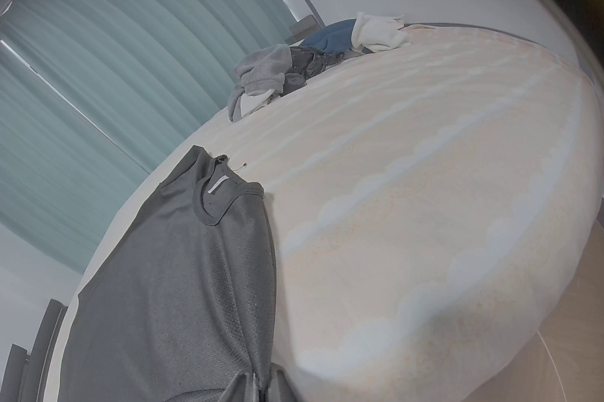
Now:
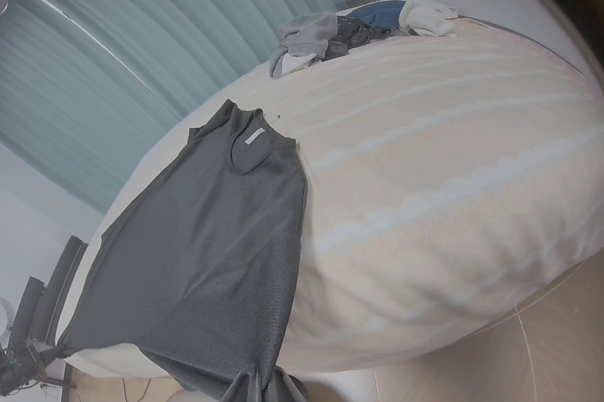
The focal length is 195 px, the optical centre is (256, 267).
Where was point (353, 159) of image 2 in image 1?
[352, 217]
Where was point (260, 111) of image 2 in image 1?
[224, 157]
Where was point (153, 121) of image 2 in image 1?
[122, 176]
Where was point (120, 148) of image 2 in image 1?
[92, 206]
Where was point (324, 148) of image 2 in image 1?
[308, 203]
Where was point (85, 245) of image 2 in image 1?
[65, 308]
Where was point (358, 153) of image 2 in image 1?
[357, 207]
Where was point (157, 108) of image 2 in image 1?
[125, 163]
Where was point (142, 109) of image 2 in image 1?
[110, 165]
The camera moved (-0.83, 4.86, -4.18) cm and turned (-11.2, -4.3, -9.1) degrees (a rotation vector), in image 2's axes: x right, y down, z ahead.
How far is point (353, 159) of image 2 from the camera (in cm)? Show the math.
Match in image 1: (352, 217)
Lens distortion: too large to triangulate
Depth by eye ≈ 13.8 cm
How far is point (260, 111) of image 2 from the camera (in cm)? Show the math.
Match in image 1: (224, 157)
Lens distortion: too large to triangulate
Depth by eye ≈ 28.9 cm
